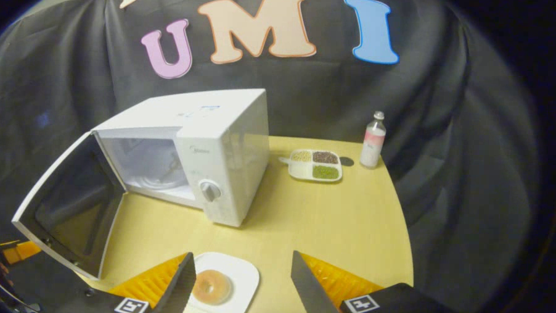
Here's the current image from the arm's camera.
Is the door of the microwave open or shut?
The door of the microwave is open.
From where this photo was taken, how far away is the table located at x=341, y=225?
15.5 inches
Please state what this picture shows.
The picture shows a tabletop with a white microwave, a doughnut on a white plate, a divided tray of small items and a bottle, with gripper fingers visible at the lower edge.
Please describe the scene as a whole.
A white microwave stands on the left side of a pale yellowish table, with a ring-shaped doughnut on a white plate in front of it. Farther back are a white tray with compartments of differently coloured contents and a bottle with a white cap. Dark cloth hangs behind the table with large colourful letters on it, and two gripper fingers with orange-yellow inner parts appear in the foreground.
